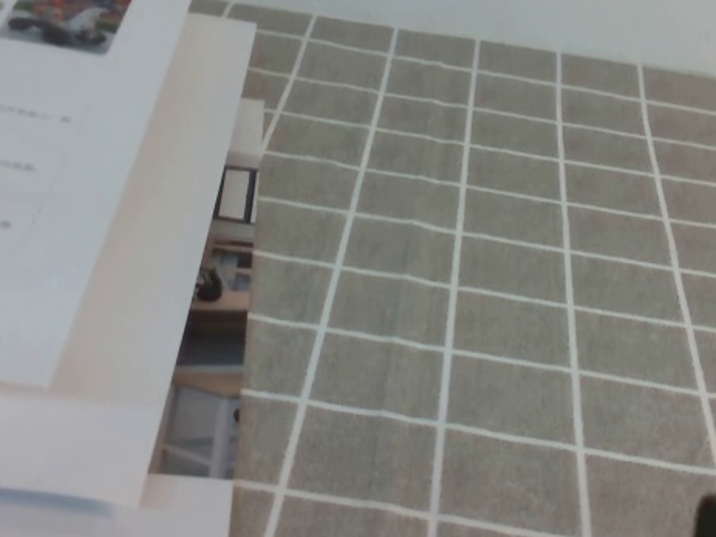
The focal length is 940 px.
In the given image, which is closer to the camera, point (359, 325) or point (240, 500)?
point (240, 500)

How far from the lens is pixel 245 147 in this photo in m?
0.436

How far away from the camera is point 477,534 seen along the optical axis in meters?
0.286

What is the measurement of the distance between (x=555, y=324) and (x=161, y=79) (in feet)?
0.580

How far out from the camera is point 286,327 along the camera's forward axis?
0.348m

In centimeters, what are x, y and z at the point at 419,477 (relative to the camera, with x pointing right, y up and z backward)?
(2.0, -6.8, -30.0)

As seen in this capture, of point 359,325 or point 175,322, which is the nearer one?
point 175,322

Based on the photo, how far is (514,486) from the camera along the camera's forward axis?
302mm

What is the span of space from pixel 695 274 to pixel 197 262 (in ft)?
0.723

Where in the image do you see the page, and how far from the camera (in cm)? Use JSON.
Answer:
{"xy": [5, 152], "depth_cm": 30.9}

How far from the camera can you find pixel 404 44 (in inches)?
21.56

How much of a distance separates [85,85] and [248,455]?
145 millimetres

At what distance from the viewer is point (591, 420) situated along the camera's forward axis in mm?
331

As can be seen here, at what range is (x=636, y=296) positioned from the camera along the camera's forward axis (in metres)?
0.390

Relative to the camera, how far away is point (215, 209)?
392 millimetres

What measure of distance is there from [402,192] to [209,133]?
0.098 m

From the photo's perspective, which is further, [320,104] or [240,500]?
[320,104]

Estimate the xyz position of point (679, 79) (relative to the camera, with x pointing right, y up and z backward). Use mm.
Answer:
(189, 110, -553)
